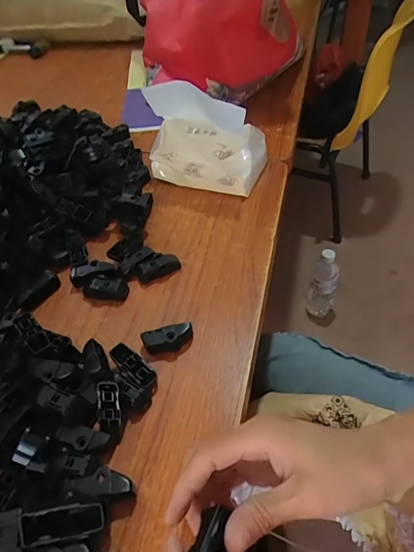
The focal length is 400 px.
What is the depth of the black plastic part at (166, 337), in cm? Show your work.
Opposite edges: (142, 343), (193, 333)
Actual span ≈ 4.7 cm
Span in the image = √((193 − 142)² + (343 − 333)²) = 52 px
Distance = focal length × actual span ÷ span in the image = 400 × 4.7 ÷ 52 = 36.2 cm
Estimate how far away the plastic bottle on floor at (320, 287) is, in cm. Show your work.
Opposite edges: (331, 249), (315, 317)
Actual span ≈ 18.5 cm
Span in the image = √((331 − 315)² + (317 − 249)²) = 70 px
Distance = focal length × actual span ÷ span in the image = 400 × 18.5 ÷ 70 = 105.7 cm
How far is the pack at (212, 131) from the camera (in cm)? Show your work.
Opposite edges: (149, 156), (267, 155)
Actual span ≈ 14.8 cm
Span in the image = √((267 − 149)² + (156 − 155)²) = 118 px
Distance = focal length × actual span ÷ span in the image = 400 × 14.8 ÷ 118 = 50.2 cm
